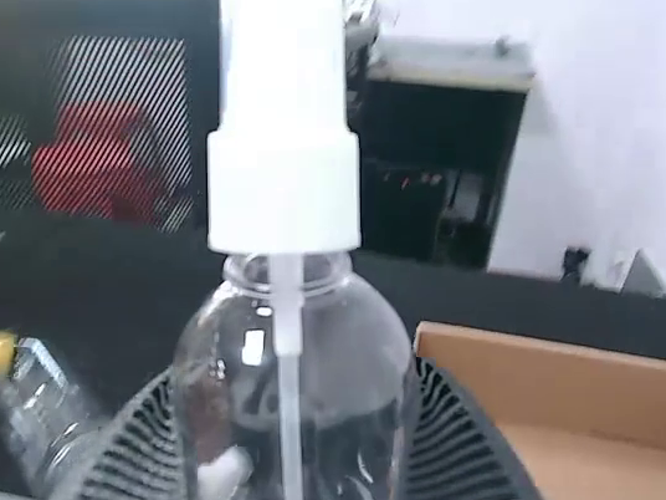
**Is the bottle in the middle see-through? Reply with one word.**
Yes

**Camera distance of the box at (585,398)? Report lengths in centimetres. A rough figure will do. Answer in JSON.**
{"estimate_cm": 32}

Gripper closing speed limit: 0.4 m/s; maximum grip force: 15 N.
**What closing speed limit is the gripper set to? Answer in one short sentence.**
The gripper's closing speed limit is 0.4 m/s.

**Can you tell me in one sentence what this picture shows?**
A clear spray bottle with a white top is held up close between dark ribbed gripper fingers, with a black surface, an open brown box and a room with a white wall behind it.

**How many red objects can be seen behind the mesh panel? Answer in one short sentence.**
There is one red object behind the mesh.

